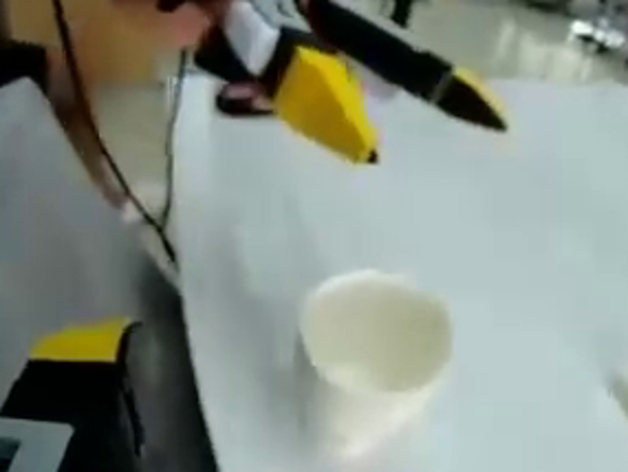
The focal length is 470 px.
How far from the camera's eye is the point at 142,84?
78.44 inches

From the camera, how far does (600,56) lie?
363.9 centimetres

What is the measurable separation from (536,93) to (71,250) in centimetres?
75.7

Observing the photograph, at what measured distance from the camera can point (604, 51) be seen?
12.403 ft

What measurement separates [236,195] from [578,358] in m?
0.330

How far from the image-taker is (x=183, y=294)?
0.345m

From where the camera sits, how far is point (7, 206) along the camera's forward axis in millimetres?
225

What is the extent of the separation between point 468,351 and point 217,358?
0.179 m

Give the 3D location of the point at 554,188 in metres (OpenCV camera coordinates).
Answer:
(0.286, -0.049, 0.507)

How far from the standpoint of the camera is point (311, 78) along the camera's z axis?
155 mm

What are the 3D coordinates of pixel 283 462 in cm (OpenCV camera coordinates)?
(-2.4, 13.7, 26.0)

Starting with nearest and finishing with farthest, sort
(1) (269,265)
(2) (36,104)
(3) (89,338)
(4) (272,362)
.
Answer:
(3) (89,338), (2) (36,104), (4) (272,362), (1) (269,265)

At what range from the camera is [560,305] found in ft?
1.214

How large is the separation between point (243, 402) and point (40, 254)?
15.1cm

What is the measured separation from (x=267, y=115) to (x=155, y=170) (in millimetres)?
1198

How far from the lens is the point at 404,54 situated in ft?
0.849

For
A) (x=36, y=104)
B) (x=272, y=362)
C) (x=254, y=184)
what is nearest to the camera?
(x=36, y=104)

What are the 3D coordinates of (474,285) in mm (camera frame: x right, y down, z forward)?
(135, 46, 384)

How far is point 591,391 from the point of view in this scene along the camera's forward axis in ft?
0.992

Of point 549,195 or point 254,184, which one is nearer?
point 254,184

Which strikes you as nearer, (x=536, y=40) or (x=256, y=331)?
(x=256, y=331)

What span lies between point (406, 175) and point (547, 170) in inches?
7.81

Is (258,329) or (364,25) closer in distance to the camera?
(364,25)
